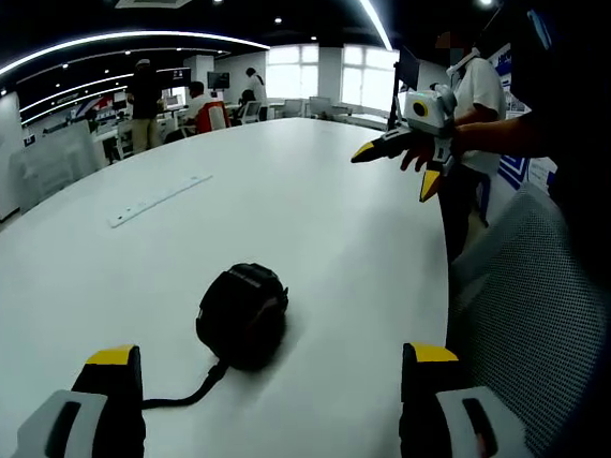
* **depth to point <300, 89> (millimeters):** 5684
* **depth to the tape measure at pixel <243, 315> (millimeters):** 155
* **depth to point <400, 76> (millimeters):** 1615
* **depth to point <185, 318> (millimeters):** 216
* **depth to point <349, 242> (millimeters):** 356
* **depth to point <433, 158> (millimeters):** 304
